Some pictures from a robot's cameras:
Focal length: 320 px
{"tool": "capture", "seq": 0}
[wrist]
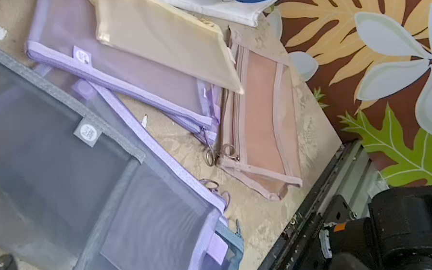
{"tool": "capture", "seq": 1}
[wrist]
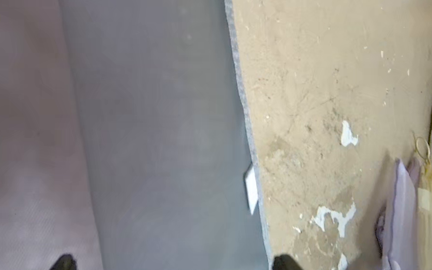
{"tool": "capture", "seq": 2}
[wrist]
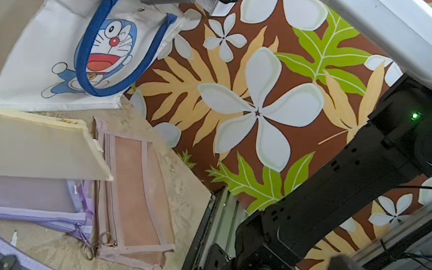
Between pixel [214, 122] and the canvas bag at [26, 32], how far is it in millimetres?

Approx. 482mm.

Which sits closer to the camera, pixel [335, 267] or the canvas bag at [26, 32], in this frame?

Pixel [335, 267].

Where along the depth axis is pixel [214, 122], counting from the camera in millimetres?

Approx. 781mm.

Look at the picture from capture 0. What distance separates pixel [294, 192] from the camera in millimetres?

Approx. 493mm.

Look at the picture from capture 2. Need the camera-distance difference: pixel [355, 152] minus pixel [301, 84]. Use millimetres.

Approx. -285mm.

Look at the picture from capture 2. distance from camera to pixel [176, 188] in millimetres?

Approx. 655mm.

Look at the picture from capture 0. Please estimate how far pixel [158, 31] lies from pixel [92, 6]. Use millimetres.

Approx. 79mm.

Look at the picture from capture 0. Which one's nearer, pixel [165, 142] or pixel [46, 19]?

Pixel [46, 19].

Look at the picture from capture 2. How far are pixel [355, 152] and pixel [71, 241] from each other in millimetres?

Approx. 367mm.

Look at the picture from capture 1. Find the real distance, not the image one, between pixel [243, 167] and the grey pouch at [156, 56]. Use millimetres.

Approx. 86mm.

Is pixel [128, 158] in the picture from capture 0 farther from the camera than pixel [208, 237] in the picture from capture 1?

Yep.

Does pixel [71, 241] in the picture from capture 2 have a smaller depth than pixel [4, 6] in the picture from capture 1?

Nope.

